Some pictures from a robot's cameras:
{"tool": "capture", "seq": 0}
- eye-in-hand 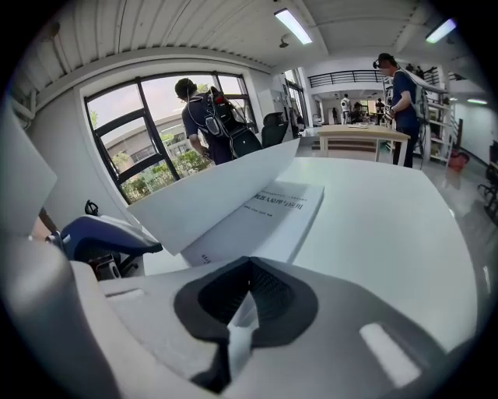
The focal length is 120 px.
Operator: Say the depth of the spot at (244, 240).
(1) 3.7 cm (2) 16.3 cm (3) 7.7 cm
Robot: 2
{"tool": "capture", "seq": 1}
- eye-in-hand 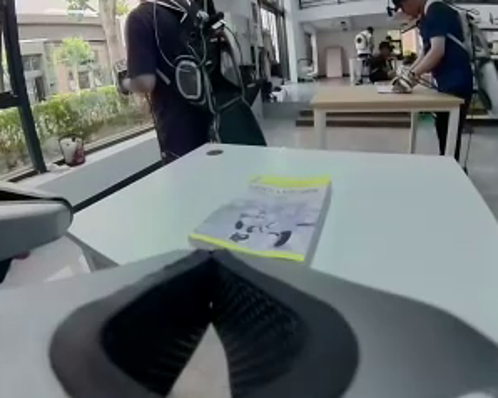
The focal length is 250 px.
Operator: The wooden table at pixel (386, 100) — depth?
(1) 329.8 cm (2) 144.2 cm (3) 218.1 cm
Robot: 2
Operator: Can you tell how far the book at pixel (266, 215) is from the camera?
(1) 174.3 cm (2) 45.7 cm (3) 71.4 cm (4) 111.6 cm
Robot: 2
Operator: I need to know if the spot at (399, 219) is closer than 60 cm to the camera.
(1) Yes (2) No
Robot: 1
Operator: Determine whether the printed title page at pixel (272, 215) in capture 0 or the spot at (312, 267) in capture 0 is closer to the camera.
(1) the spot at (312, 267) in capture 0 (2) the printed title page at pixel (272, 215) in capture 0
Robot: 1
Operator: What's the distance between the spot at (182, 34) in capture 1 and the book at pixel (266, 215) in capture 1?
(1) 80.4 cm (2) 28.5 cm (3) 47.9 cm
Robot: 1
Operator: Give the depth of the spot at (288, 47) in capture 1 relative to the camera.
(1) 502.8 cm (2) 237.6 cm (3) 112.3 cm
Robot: 1
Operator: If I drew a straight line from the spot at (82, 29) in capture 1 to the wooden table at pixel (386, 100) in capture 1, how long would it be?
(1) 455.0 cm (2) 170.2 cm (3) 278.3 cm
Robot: 3
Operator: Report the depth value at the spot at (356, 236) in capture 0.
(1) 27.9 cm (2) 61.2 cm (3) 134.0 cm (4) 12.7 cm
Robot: 4
